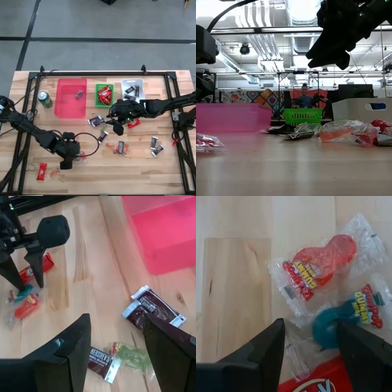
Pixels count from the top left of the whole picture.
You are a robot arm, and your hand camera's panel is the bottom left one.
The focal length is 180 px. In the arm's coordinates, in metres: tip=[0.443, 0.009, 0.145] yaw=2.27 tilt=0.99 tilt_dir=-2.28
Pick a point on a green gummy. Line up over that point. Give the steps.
Green gummy: at (134, 357)
Where the gripper would land: (141, 370)
Gap right in the image ≈ -0.007 m
Gap up in the image ≈ 0.016 m
Image right, in the arm's axes = (cos(yaw), sin(yaw)) = (cos(2.27), sin(2.27)) = (-0.644, 0.765)
Image up, in the arm's axes = (-sin(yaw), cos(yaw)) = (-0.765, -0.644)
Move = gap right × image right + gap up × image up = -0.007 × (-0.644, 0.765) + 0.016 × (-0.765, -0.644) = (-0.008, -0.016) m
Goal = tip + move = (0.443, 0.009) + (-0.008, -0.016) = (0.435, -0.007) m
Length of the move = √((-0.008)² + (-0.016)²) = 0.018 m
Lined up already (within 0.02 m)? 0.018 < 0.02, so yes
